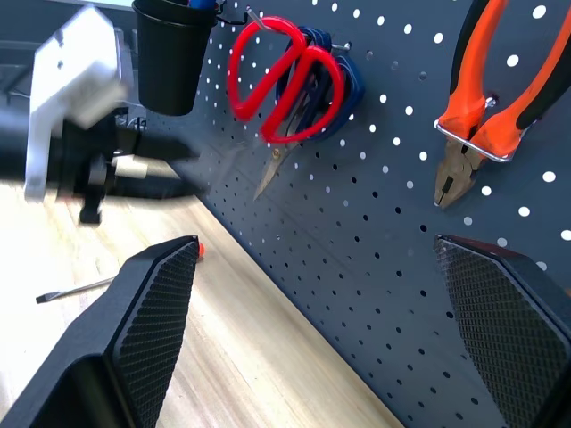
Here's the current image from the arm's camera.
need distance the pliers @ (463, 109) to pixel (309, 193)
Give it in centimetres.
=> Around 17.6 cm, point to point.
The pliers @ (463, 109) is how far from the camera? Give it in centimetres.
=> Estimated at 20.1 cm.
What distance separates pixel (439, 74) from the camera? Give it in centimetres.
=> Around 22.3 cm.
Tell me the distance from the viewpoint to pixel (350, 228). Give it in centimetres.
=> Around 32.2 cm.
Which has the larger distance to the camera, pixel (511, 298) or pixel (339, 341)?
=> Pixel (339, 341) is further.
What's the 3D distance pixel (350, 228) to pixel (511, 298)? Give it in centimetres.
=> They're about 25.2 cm apart.
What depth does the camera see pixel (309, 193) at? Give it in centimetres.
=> Around 35.4 cm.
